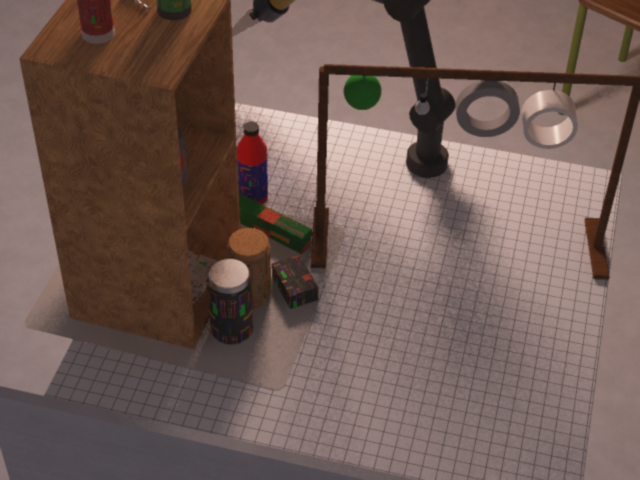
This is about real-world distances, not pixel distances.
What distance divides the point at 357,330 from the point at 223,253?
314 millimetres

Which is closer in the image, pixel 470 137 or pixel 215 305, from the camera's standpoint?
pixel 215 305

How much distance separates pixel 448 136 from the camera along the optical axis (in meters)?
4.00

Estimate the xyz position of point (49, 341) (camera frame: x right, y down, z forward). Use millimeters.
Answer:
(-734, 276, 3375)

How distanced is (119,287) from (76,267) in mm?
83

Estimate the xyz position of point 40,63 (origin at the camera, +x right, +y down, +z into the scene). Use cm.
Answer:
(-41.9, -26.4, 186.2)

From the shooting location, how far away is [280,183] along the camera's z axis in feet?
8.40

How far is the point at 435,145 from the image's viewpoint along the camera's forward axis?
2.54 metres

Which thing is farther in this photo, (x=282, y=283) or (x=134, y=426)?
(x=282, y=283)

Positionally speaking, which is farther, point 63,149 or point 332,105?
point 332,105

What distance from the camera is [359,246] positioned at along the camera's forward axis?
243.8 centimetres

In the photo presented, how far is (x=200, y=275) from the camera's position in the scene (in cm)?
234.4

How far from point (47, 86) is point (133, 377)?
576 millimetres

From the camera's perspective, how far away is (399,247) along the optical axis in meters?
2.44

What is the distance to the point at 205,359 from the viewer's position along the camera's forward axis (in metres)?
2.23

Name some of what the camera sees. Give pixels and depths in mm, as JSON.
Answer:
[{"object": "box", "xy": [295, 281], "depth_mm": 2319}]

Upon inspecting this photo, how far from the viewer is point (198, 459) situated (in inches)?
75.78

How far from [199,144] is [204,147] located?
1.2 centimetres
